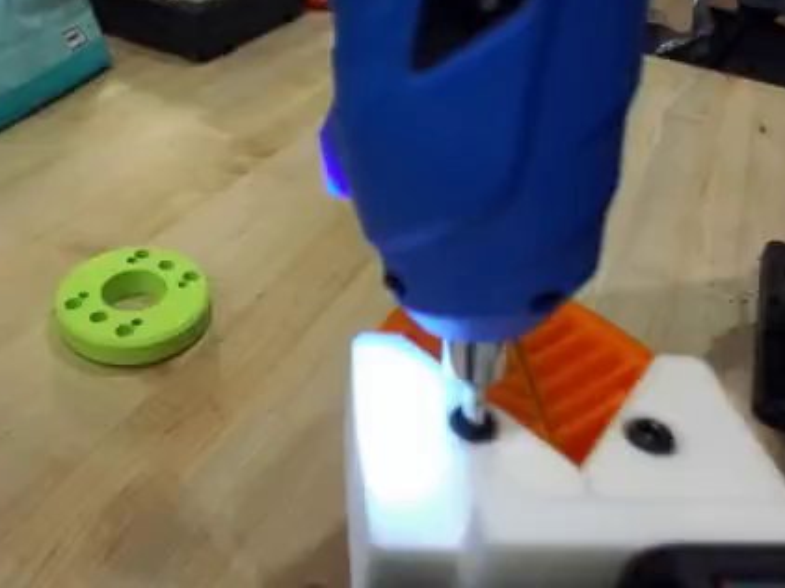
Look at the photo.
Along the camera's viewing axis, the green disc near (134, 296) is 16.5 in out.
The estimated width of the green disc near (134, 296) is 3.4 in.
